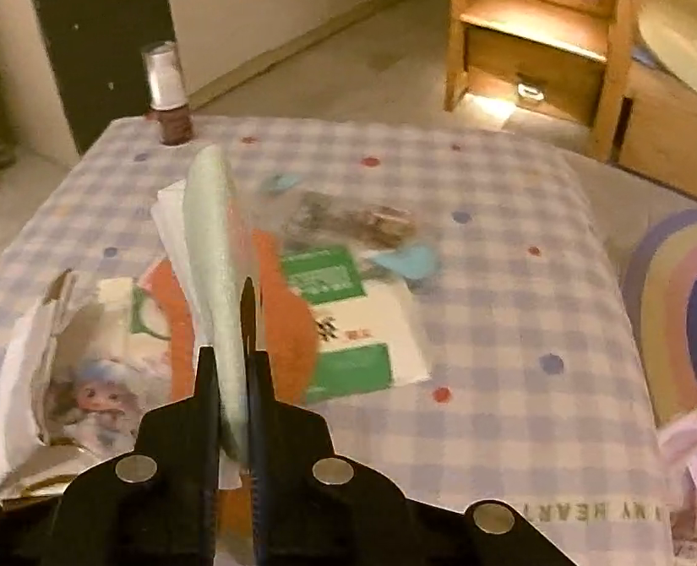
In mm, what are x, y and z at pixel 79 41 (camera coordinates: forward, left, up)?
(963, 583, 544)

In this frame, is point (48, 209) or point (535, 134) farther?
point (535, 134)

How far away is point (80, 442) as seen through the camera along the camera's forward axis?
0.645 ft

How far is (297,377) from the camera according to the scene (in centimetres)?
25.4

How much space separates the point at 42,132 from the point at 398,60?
117.9 cm

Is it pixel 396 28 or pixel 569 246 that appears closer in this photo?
pixel 569 246

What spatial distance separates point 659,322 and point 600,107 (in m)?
0.593

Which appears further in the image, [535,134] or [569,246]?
[535,134]

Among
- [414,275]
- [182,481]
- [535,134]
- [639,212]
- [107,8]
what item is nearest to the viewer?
[182,481]

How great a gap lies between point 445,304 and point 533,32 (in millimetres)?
1149

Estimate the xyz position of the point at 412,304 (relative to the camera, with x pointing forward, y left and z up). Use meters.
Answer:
(0.314, -0.039, -0.013)

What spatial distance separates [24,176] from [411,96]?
3.680 ft

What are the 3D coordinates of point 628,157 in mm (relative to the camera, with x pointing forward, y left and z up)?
(1193, -748, 299)

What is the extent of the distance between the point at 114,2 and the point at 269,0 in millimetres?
614

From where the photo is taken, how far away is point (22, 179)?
1.152 m

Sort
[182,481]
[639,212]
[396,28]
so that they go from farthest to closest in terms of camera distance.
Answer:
1. [396,28]
2. [639,212]
3. [182,481]

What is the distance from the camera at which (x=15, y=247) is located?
1.127ft

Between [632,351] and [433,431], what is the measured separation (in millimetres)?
153

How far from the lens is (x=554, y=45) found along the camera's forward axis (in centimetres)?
114.5

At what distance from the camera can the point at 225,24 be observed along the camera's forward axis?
1347 mm

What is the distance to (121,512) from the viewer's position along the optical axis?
0.068 meters

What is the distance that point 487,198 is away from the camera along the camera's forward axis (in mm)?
398

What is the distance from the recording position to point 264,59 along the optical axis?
157.3 cm
